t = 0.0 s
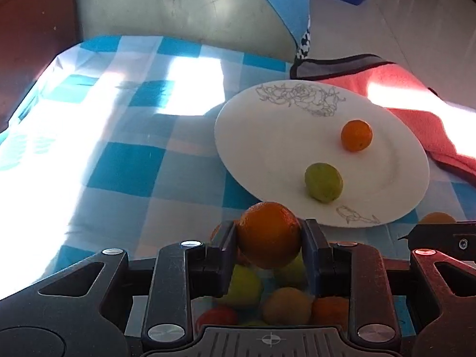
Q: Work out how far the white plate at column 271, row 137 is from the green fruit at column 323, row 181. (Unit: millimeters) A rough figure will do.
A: 83
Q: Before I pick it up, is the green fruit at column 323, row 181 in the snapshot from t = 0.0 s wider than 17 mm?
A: yes
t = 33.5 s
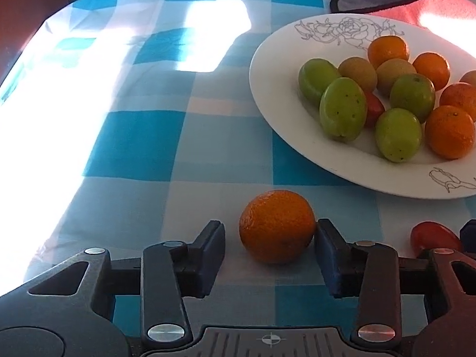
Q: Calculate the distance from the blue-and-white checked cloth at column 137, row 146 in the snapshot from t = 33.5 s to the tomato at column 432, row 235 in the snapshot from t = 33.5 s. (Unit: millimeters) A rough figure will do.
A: 171
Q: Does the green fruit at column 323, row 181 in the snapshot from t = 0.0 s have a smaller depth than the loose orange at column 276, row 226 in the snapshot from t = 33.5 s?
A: no
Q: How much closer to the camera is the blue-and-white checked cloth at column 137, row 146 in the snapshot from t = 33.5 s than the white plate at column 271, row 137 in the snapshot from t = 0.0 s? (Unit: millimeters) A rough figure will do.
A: 131
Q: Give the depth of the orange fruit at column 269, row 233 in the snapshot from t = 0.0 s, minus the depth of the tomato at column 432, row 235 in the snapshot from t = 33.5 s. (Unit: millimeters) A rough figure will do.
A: -21
